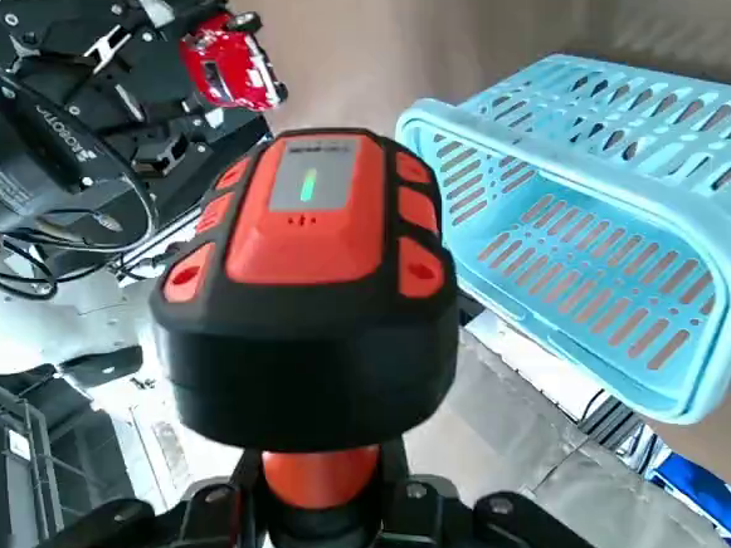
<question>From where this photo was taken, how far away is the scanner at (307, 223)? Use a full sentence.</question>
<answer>The scanner at (307, 223) is at a depth of 11.2 centimeters.</answer>
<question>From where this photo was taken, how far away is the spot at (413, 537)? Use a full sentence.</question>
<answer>The spot at (413, 537) is at a depth of 8.5 centimeters.</answer>
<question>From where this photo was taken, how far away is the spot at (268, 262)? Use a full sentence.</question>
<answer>The spot at (268, 262) is at a depth of 10.3 centimeters.</answer>
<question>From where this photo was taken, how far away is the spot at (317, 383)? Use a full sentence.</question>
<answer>The spot at (317, 383) is at a depth of 9.2 centimeters.</answer>
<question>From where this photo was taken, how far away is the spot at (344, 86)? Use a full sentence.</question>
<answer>The spot at (344, 86) is at a depth of 92.6 centimeters.</answer>
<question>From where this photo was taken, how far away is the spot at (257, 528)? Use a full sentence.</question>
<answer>The spot at (257, 528) is at a depth of 11.8 centimeters.</answer>
